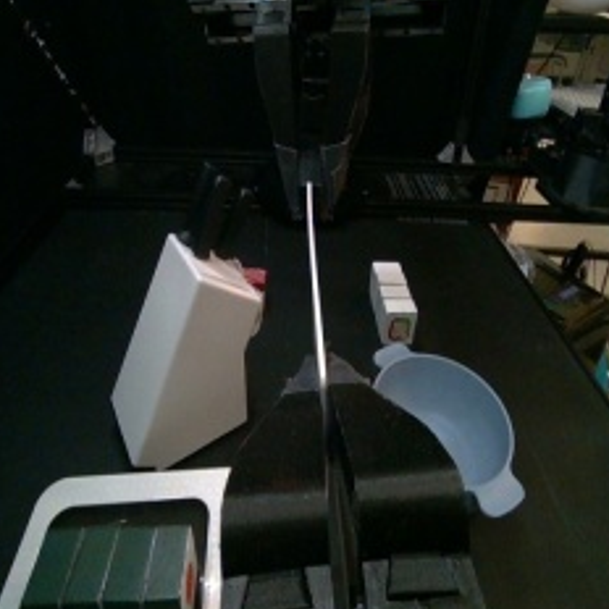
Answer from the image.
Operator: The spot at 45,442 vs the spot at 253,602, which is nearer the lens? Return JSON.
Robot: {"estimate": "spot at 253,602"}
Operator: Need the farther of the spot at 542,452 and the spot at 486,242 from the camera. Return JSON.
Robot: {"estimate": "spot at 486,242"}
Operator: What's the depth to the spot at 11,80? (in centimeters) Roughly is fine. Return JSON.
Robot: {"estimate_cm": 53}
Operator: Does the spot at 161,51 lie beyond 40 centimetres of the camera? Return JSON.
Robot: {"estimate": true}
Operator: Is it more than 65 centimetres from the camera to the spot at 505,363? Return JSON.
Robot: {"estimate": false}
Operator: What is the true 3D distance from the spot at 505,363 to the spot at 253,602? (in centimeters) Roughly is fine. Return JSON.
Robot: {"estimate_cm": 45}
